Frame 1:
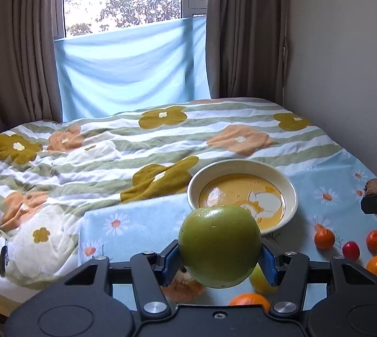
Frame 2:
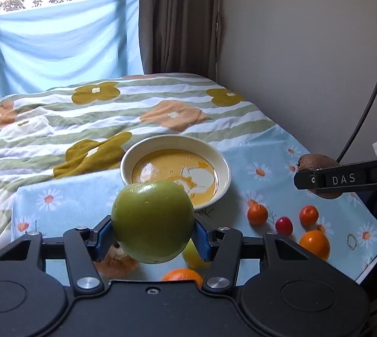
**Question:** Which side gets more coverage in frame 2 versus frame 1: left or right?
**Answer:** Right.

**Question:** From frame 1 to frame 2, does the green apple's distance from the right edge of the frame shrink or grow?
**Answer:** Grow.

